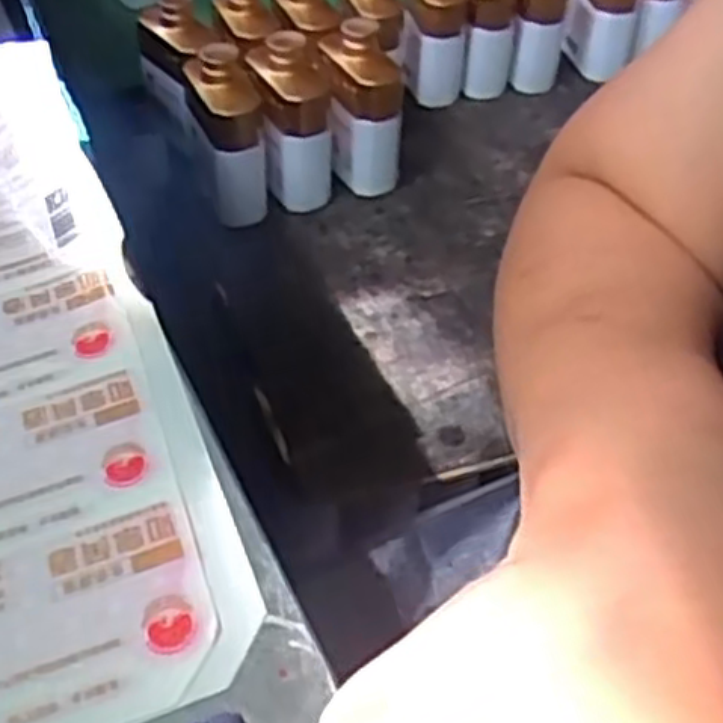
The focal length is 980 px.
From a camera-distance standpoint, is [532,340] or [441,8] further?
[441,8]

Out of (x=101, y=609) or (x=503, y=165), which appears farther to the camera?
(x=503, y=165)

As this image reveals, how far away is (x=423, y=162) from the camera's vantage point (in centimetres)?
106.3

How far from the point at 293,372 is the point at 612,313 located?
0.647m

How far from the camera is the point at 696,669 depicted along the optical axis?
160mm

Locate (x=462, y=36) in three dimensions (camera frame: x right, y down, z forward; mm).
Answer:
(117, -374, 1101)

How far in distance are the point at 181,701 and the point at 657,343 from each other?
7.16 inches

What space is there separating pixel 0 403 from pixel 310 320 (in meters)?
0.548

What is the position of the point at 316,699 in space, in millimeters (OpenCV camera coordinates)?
(-14, 101, 313)

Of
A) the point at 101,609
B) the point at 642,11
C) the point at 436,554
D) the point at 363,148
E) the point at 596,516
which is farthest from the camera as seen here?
the point at 642,11

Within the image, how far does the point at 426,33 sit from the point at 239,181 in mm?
291

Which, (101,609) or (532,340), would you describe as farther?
(101,609)

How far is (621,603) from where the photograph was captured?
169mm

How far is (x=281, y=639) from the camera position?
0.324m

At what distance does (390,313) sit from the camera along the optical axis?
90.4 cm

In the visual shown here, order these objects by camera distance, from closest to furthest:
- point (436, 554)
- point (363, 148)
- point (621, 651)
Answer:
point (621, 651) → point (436, 554) → point (363, 148)

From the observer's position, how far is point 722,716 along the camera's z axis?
0.156 m

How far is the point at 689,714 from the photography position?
15.4 centimetres

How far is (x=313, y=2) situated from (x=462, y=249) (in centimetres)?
32.2

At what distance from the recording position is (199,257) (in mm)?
988

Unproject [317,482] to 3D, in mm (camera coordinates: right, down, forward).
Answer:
(-35, 91, 777)

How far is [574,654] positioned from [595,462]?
4.7cm

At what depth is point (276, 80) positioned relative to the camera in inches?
36.53
